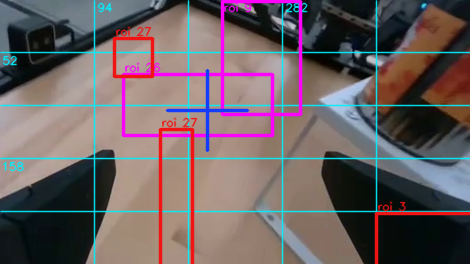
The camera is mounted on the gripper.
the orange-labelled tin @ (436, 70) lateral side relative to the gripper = Right.
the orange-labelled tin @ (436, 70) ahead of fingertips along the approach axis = 0.06m.
